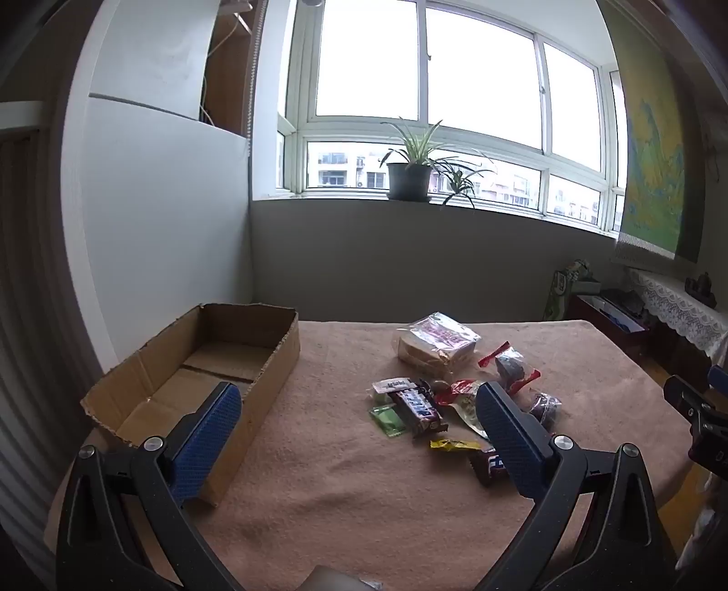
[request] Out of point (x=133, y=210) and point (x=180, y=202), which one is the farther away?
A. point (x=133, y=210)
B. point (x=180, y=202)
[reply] B. point (x=180, y=202)
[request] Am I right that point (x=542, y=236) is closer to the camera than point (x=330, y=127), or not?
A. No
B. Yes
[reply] B. Yes
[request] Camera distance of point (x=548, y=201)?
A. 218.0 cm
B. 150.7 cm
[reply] B. 150.7 cm
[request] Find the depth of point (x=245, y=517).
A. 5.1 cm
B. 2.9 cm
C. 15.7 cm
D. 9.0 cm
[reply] C. 15.7 cm
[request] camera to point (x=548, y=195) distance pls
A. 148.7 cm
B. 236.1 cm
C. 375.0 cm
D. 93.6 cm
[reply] A. 148.7 cm
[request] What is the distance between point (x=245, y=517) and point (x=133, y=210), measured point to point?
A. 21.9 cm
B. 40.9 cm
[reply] B. 40.9 cm
